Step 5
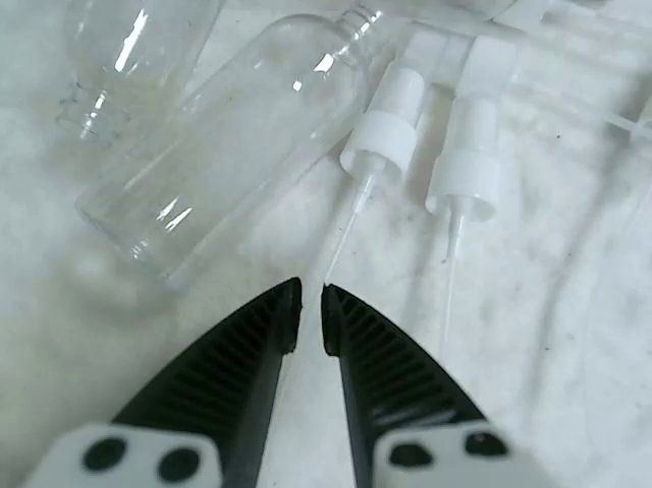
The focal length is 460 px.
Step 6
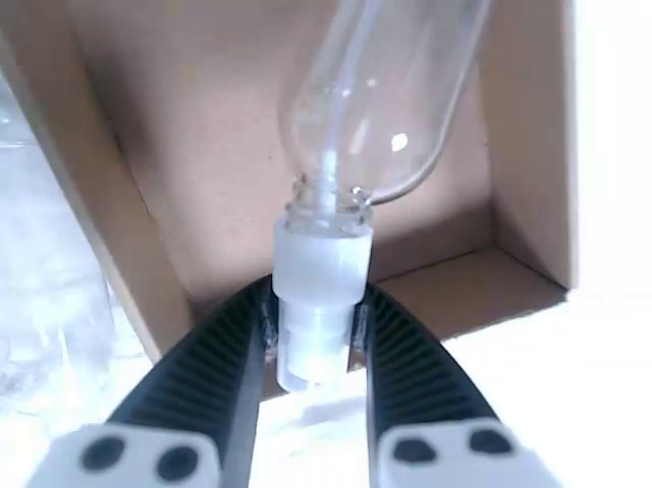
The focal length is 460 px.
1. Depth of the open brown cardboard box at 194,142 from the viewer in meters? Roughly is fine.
0.18 m
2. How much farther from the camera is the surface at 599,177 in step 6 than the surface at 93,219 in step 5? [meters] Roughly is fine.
0.06 m
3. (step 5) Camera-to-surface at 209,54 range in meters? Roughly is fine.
0.18 m
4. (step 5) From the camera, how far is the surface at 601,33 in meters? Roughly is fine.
0.19 m
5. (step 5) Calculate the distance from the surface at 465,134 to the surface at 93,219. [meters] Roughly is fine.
0.13 m
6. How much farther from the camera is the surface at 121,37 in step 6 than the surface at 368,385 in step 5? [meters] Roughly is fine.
0.07 m
